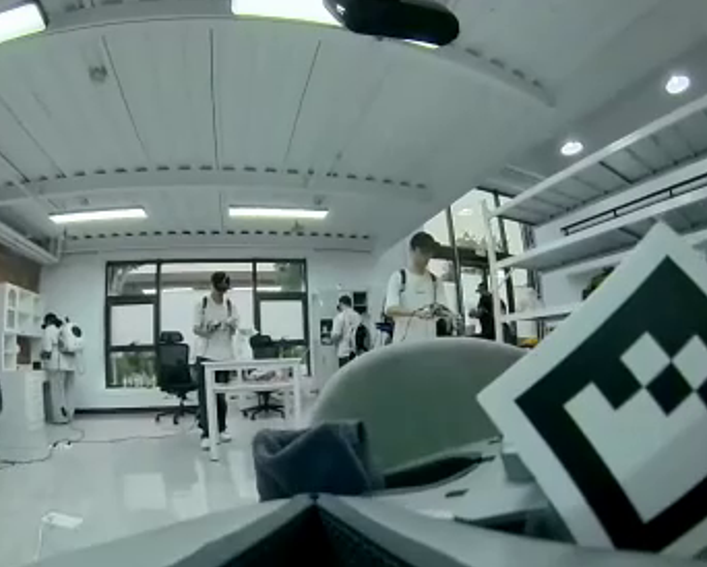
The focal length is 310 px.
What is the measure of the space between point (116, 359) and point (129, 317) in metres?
0.695

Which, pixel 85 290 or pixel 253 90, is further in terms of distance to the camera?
pixel 85 290

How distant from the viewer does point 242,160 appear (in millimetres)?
3233

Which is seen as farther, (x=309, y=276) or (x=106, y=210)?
(x=309, y=276)

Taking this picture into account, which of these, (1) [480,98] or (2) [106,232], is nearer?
(1) [480,98]

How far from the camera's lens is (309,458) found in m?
0.137

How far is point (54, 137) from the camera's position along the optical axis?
2.093 metres

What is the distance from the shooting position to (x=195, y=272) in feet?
15.166

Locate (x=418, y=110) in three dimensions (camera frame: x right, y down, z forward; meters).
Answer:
(0.616, -1.587, 2.780)

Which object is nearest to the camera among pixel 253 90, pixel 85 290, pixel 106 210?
pixel 253 90

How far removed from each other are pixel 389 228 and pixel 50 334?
5500mm

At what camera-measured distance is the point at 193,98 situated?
7.437 ft

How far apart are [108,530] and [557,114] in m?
4.569

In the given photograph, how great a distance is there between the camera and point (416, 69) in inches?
90.66

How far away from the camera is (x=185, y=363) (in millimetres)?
3883

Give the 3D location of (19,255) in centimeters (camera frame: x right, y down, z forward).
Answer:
(-489.2, -67.3, 315.7)

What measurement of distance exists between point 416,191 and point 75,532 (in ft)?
15.452

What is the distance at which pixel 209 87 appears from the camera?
7.242 ft

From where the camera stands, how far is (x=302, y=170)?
3.593 m

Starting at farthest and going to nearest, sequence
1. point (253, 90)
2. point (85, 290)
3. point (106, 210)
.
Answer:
point (85, 290)
point (106, 210)
point (253, 90)

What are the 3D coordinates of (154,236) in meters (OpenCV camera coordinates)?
(-3.157, -0.854, 4.439)

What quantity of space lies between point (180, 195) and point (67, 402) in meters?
3.344

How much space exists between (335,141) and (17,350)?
195.72 inches
